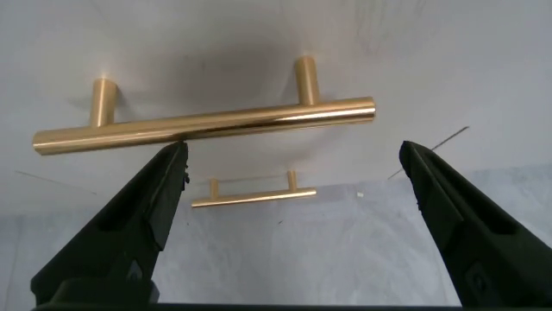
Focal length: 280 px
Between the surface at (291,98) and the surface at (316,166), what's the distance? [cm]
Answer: ~16.7 centimeters
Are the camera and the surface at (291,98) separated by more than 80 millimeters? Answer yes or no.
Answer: yes
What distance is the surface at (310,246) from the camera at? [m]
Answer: ~0.542 meters
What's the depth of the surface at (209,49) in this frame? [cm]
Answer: ~13.4 centimeters
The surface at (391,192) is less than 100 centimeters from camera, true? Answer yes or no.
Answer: yes
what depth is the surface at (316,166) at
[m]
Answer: ~0.338 meters
